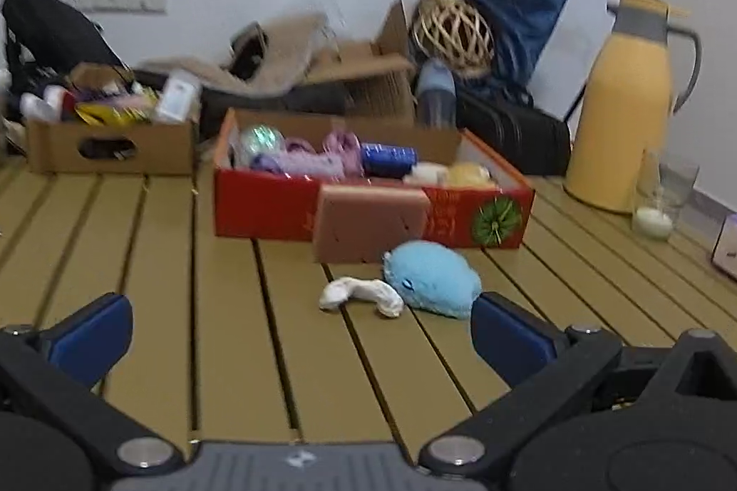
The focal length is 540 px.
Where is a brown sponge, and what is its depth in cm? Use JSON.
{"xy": [373, 224], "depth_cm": 46.4}
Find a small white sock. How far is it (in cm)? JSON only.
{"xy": [361, 296], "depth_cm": 40.9}
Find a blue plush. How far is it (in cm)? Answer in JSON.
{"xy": [433, 278], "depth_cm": 41.6}
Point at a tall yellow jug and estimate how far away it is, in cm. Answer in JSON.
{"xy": [626, 117], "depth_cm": 61.8}
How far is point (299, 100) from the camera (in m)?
0.739
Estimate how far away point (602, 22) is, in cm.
133.1
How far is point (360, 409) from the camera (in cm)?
30.4
